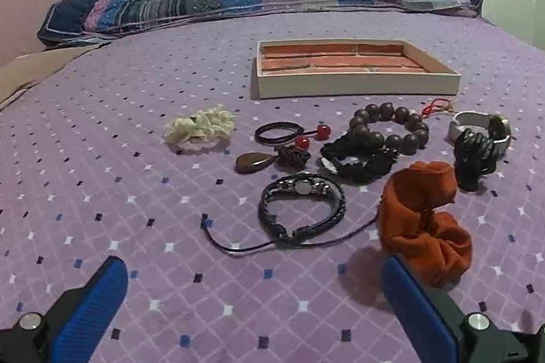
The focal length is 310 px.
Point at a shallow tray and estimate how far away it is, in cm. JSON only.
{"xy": [354, 84], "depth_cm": 42.0}
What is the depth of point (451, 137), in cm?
30.4
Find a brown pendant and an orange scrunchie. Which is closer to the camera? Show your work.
Brown pendant: at (255, 163), depth: about 29.9 cm
Orange scrunchie: at (422, 227), depth: about 17.7 cm
Comparison: 17.7 < 29.9
Closer: orange scrunchie
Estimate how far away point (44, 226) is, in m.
0.253
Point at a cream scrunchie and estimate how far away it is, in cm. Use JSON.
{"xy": [202, 128], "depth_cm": 33.0}
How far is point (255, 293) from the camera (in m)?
0.198
